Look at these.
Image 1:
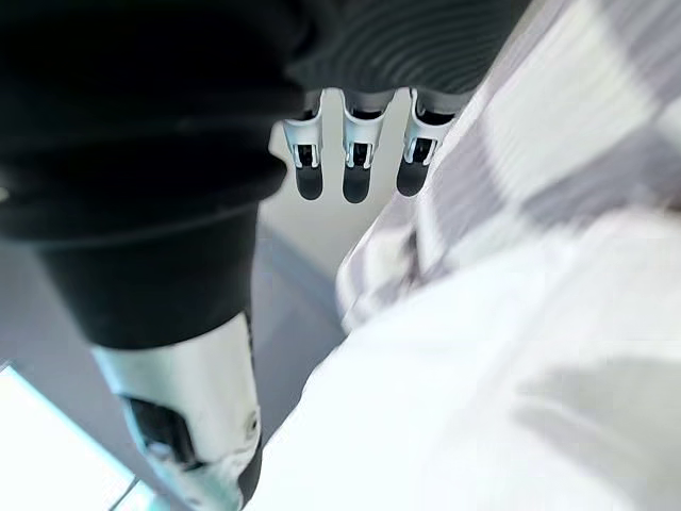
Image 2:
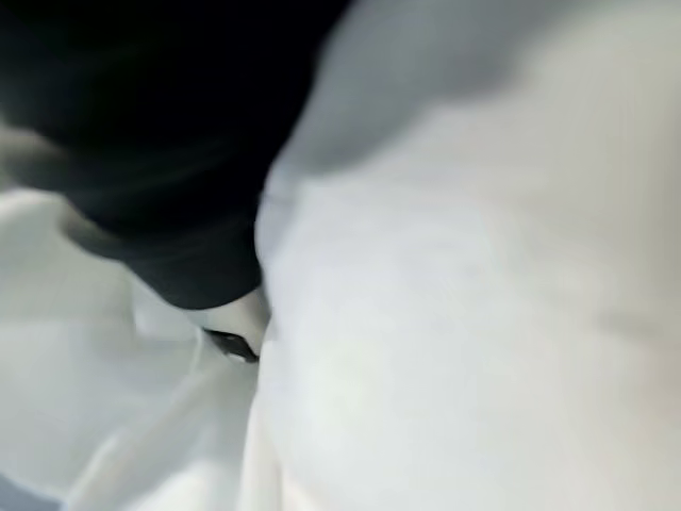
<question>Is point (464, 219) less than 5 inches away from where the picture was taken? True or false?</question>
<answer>True.</answer>
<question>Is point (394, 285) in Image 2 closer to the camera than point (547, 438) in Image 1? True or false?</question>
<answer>True.</answer>
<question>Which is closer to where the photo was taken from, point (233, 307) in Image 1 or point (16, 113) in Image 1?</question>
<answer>Point (16, 113) in Image 1.</answer>
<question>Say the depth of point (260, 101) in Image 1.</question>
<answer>About 2.0 inches.</answer>
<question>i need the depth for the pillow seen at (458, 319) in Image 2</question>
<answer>About 2.8 inches.</answer>
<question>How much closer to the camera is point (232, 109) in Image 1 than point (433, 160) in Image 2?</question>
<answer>0.9 inches.</answer>
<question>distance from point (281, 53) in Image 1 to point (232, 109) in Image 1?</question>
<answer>About 0.5 inches.</answer>
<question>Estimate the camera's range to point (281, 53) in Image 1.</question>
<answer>About 2.0 inches.</answer>
